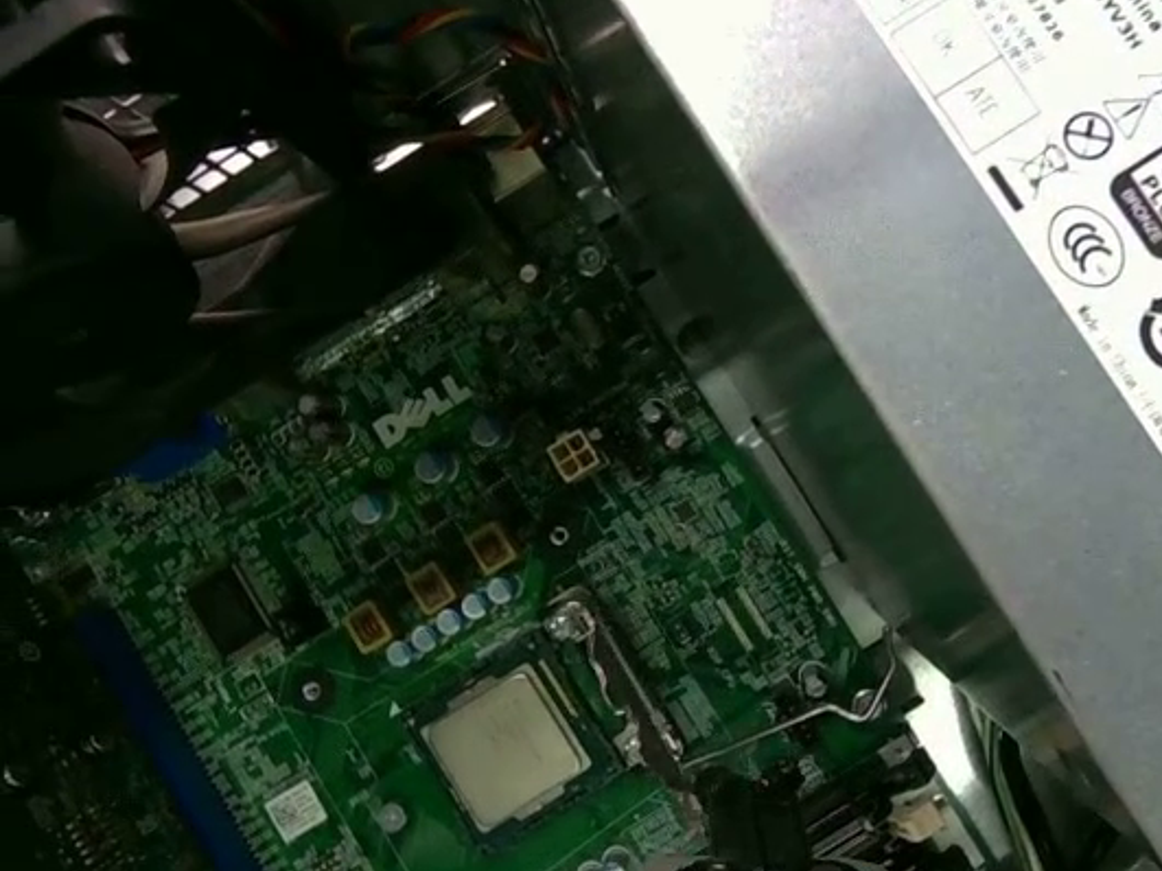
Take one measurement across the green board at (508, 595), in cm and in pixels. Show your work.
Real span ≈ 15.8 cm
Opposite edges: (220, 789), (732, 446)
Span in pixels = √((732 − 220)² + (789 − 446)²) = 616 px
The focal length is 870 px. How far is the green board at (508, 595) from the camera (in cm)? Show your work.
Distance from the camera = focal length × real span / span in pixels = 870 × 15.8 / 616 = 22.3 cm
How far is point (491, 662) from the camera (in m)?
0.22
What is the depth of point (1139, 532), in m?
0.08
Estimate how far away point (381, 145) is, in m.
0.17
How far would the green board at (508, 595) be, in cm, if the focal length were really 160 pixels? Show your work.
Distance from the camera = focal length × real span / span in pixels = 160 × 15.8 / 616 = 4.1 cm
